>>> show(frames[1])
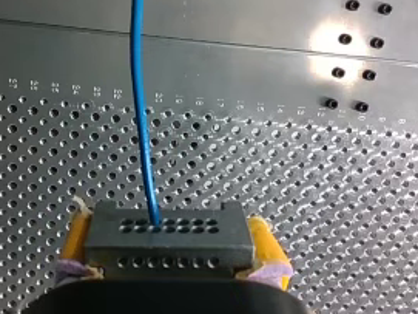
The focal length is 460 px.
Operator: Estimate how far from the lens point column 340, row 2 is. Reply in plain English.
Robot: It's 0.440 metres away.
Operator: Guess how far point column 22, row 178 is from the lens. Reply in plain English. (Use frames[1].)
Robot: 0.460 metres or so.
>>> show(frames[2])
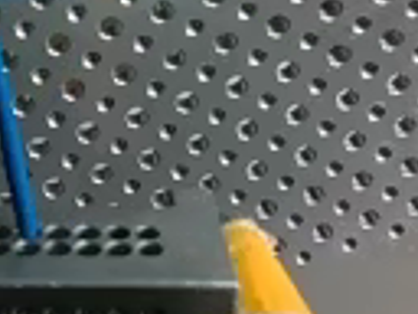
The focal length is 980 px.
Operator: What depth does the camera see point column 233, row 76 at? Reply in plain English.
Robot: Estimated at 0.364 metres.
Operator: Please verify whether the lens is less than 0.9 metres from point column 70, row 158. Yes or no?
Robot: Yes
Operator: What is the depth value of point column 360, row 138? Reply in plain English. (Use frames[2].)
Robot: Point column 360, row 138 sits about 0.391 metres away.
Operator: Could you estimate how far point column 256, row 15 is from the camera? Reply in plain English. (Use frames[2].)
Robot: 0.353 metres, roughly.
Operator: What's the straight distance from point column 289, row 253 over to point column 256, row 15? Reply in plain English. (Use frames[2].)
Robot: Approximately 0.106 metres.
